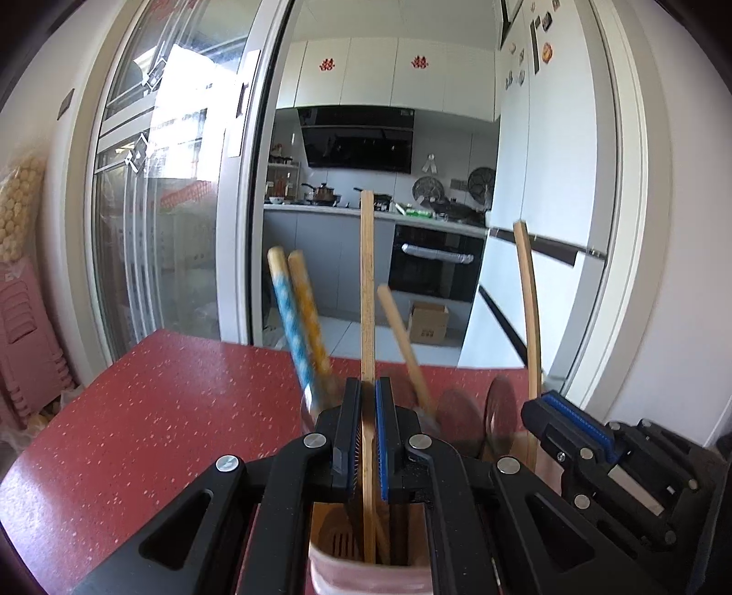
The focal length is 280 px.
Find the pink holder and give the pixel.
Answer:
(366, 572)

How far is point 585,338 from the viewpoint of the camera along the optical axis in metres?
0.451

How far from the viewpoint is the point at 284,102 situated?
1.644m

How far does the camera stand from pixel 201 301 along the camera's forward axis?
1.936 ft

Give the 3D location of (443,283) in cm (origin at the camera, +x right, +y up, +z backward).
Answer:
(48.4, 19.0, -181.5)

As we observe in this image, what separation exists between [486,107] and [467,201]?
797 millimetres

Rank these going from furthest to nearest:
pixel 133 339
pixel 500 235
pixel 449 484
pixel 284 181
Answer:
pixel 284 181, pixel 500 235, pixel 133 339, pixel 449 484

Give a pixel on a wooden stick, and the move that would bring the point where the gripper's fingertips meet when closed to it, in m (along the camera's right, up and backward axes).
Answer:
(367,284), offset (-0.001, 0.049, -0.009)

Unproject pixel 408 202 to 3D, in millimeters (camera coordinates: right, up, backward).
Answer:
(311, 882, -2139)

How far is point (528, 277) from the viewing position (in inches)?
5.17

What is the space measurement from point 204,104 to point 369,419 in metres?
0.597

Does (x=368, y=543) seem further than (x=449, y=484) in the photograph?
Yes

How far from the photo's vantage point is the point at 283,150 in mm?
2121

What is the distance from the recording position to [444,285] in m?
1.815

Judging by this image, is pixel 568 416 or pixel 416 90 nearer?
pixel 568 416

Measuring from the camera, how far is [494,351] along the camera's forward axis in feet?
2.992

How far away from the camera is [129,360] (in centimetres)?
34.7

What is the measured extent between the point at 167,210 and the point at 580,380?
35.51 inches

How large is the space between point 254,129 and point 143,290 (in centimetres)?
48.3
